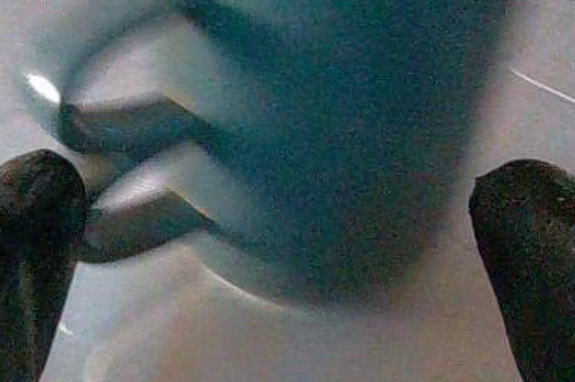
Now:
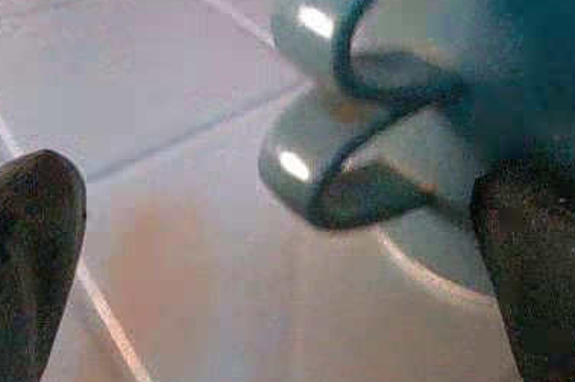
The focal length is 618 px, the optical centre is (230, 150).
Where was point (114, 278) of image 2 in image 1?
hidden
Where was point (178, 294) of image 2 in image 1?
hidden
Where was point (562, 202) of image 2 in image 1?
on the gripper
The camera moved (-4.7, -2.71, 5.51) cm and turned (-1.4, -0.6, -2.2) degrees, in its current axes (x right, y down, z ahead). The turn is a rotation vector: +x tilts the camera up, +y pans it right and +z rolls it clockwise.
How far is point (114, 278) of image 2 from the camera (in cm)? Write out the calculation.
Match in image 1: hidden, so can't triangulate
Depth by eye ≈ 13.6 cm
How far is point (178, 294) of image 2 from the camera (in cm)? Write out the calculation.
Match in image 1: hidden, so can't triangulate
Depth by eye ≈ 13.3 cm
